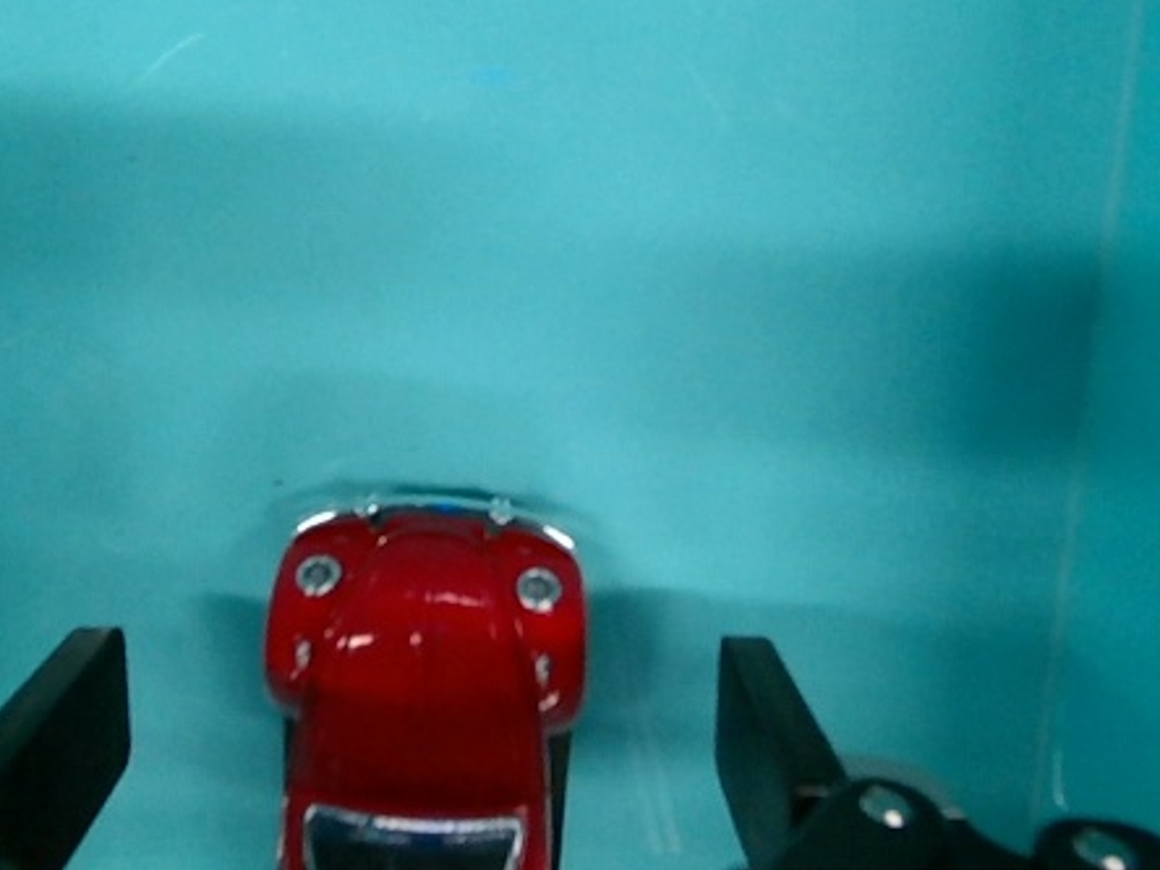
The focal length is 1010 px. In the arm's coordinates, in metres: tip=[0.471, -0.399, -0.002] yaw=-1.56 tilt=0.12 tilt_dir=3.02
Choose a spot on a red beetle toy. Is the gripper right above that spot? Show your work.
Red beetle toy: at (421, 691)
Going straight down, the gripper lands at: (430, 656)
Error right in the image ≈ 0.000 m
Error up in the image ≈ 0.009 m, after correcting for the viewing angle (in raw pixels, the point is below the landing spot)
Image right, in the arm's axes = (cos(yaw), sin(yaw)) = (cos(-1.56), sin(-1.56)) = (0.011, -1.000)
Image up, in the arm's axes = (-sin(yaw), cos(yaw)) = (1.000, 0.011)
Move = error right · image right + error up · image up = 0.000 · (0.011, -1.000) + 0.009 · (1.000, 0.011) = (0.009, 0.000) m
Goal = tip + move = (0.471, -0.399) + (0.009, 0.000) = (0.480, -0.399) m
Distance to move = √(0.009² + 0.000²) = 0.009 m
Lined up (within 0.02 m)? 0.009 < 0.02, so yes
